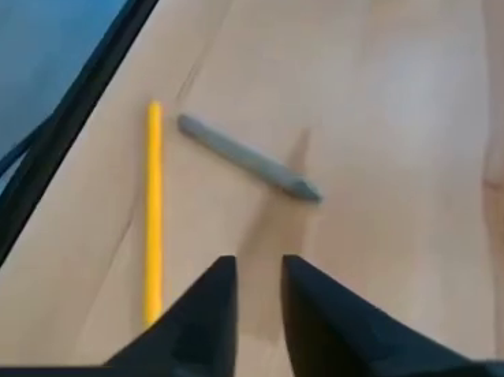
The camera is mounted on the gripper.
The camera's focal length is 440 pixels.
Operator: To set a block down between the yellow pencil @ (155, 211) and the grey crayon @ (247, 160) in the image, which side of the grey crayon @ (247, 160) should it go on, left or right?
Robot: left
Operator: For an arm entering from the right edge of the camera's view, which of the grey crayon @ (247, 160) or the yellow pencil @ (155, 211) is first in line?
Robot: the grey crayon
